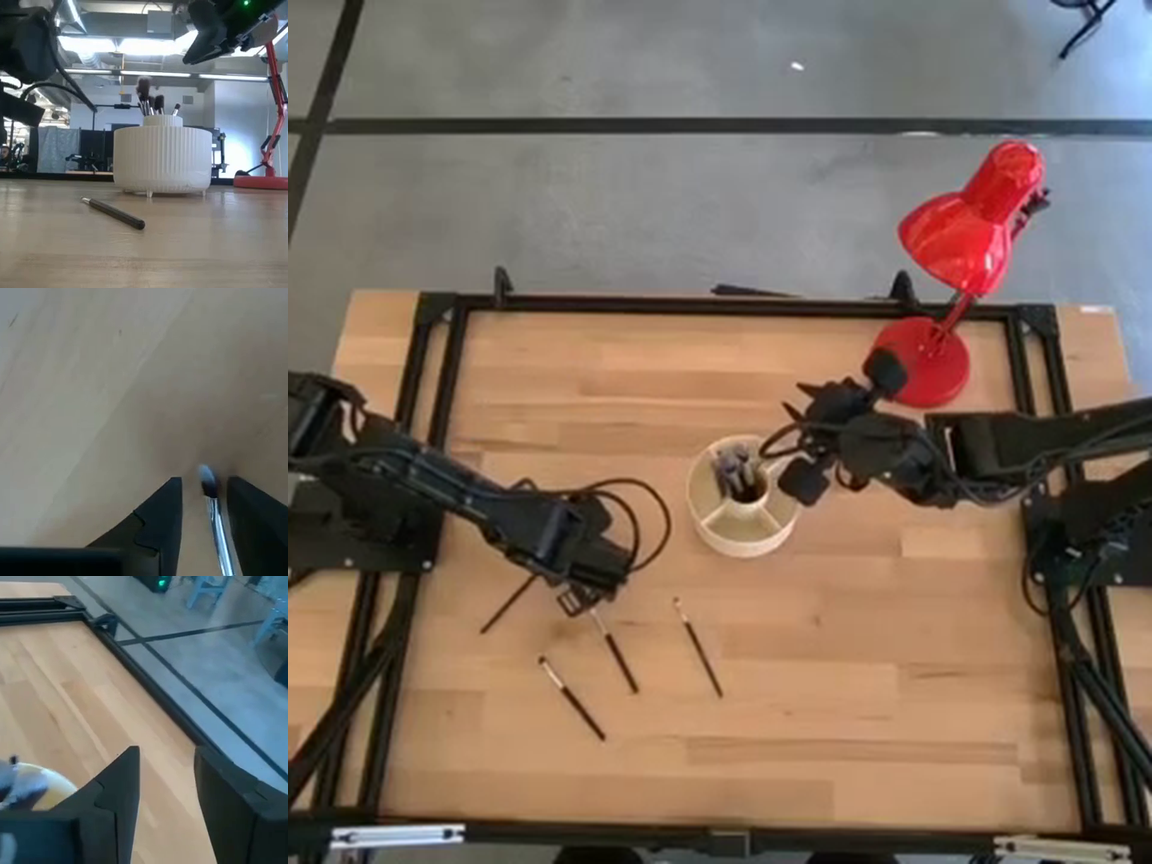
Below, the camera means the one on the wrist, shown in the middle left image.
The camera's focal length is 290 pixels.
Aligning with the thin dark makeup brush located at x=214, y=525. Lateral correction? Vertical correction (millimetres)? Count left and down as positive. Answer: [-7, 13]
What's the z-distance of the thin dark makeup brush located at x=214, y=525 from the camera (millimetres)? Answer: 109
